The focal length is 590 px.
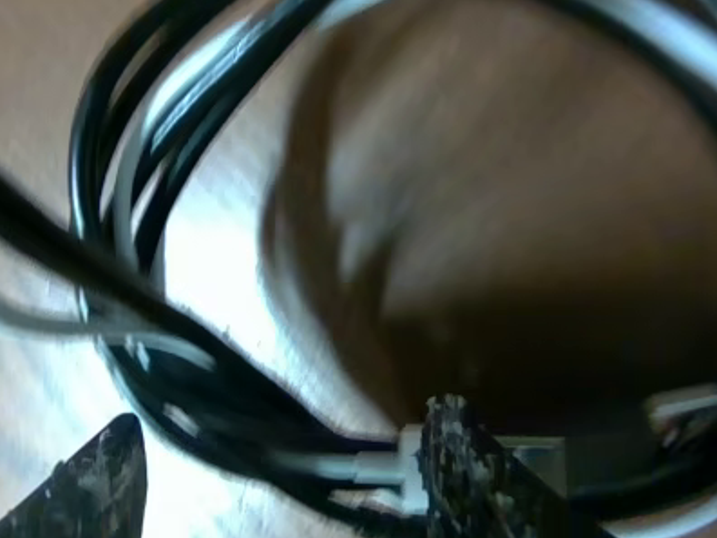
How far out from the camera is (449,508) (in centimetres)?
8.1

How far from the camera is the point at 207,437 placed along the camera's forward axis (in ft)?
0.372

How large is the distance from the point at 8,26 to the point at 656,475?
0.578 feet

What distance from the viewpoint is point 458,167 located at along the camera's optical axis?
0.399ft

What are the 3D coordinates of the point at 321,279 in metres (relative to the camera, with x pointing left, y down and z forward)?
(0.009, 0.002, 0.130)

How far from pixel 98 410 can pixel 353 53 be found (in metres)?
0.109

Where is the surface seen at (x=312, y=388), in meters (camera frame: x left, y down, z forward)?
(0.011, 0.027, 0.134)

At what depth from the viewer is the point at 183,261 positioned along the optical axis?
0.136m

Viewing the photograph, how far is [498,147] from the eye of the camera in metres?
0.120

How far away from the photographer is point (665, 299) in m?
0.118

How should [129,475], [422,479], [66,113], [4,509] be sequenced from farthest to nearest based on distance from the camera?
1. [4,509]
2. [66,113]
3. [422,479]
4. [129,475]

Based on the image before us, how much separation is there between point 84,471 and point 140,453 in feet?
0.043

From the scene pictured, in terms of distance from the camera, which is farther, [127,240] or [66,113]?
[66,113]

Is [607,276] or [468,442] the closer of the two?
[468,442]

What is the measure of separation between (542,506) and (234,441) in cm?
6.1

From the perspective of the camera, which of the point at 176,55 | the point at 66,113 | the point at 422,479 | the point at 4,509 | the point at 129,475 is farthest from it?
the point at 4,509

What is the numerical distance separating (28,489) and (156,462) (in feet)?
0.147

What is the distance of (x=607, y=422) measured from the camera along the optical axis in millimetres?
123

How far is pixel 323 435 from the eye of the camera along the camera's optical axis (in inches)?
4.43

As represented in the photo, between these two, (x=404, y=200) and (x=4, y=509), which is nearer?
(x=404, y=200)

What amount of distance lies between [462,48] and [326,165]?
35 mm

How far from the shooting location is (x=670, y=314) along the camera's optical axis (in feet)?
0.387

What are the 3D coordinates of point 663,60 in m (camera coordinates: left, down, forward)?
(-0.054, -0.037, 0.113)
